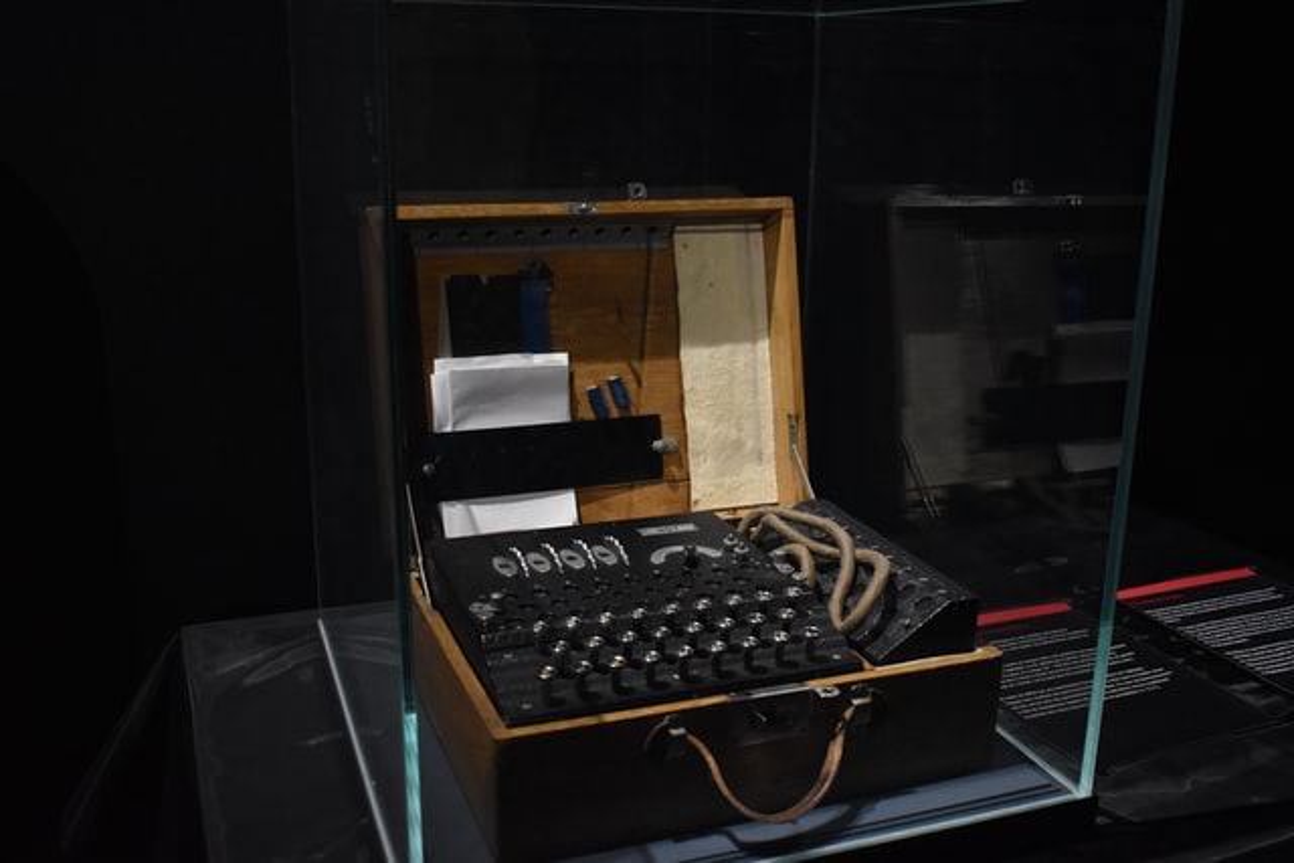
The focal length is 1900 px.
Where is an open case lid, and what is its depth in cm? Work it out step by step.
Location: (623, 348)
Edges: (405, 316), (801, 376)
Size in pixels = sqrt((801 - 405)^2 + (376 - 316)^2) = 401 px
Physical size: about 35.2 cm
Depth = focal length * physical size / size in pixels = 1900 * 35.2 / 401 = 166.8 cm
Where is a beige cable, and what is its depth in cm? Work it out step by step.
Location: (827, 550)
Edges: (755, 508), (878, 601)
Size in pixels = sqrt((878 - 755)^2 + (601 - 508)^2) = 154 px
Physical size: about 12.1 cm
Depth = focal length * physical size / size in pixels = 1900 * 12.1 / 154 = 149.3 cm
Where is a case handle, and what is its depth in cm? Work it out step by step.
Location: (726, 789)
Edges: (643, 746), (838, 771)
Size in pixels = sqrt((838 - 643)^2 + (771 - 746)^2) = 197 px
Physical size: about 14.1 cm
Depth = focal length * physical size / size in pixels = 1900 * 14.1 / 197 = 136.0 cm
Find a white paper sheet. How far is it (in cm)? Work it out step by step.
Location: (498, 409)
Edges: (498, 354), (510, 528)
Size in pixels = sqrt((510 - 498)^2 + (528 - 354)^2) = 174 px
Physical size: about 14.8 cm
Depth = focal length * physical size / size in pixels = 1900 * 14.8 / 174 = 161.6 cm
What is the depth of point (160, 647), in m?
1.72
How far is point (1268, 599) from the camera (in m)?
1.76
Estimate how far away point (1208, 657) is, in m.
1.64
